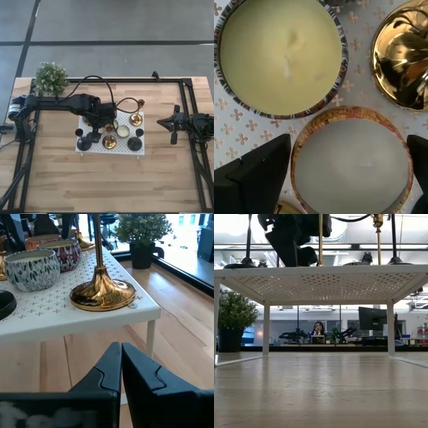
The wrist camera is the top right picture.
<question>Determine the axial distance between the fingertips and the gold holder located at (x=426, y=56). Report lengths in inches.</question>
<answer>0.4 in</answer>
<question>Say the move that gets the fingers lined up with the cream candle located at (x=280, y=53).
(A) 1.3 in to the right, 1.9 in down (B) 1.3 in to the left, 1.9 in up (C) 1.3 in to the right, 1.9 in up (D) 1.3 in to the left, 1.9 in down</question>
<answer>(B) 1.3 in to the left, 1.9 in up</answer>
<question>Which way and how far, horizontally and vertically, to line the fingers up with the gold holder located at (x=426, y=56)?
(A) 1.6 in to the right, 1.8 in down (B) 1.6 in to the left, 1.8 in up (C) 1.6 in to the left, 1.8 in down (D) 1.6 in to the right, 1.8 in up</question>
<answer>(D) 1.6 in to the right, 1.8 in up</answer>
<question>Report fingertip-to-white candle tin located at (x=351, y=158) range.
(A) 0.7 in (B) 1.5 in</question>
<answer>(A) 0.7 in</answer>
